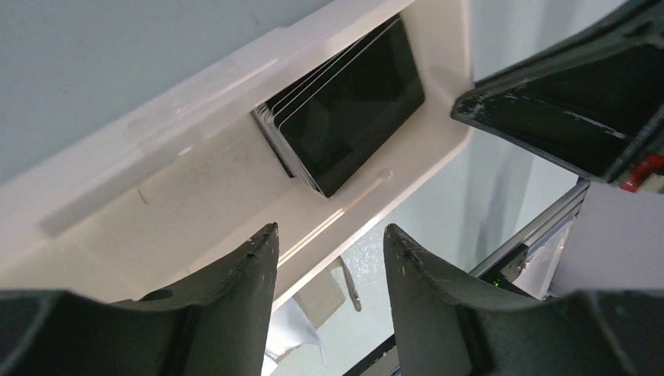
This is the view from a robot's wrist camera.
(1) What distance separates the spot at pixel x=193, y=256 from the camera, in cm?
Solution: Approximately 19.3 cm.
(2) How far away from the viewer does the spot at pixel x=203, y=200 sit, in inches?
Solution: Approximately 7.2 in.
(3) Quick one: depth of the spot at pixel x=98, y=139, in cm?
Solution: Approximately 14.3 cm.
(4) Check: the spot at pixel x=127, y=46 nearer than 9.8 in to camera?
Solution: Yes.
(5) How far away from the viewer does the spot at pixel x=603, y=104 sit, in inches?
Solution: Approximately 6.1 in.
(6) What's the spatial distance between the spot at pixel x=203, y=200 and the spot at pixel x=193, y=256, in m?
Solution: Approximately 0.036 m.
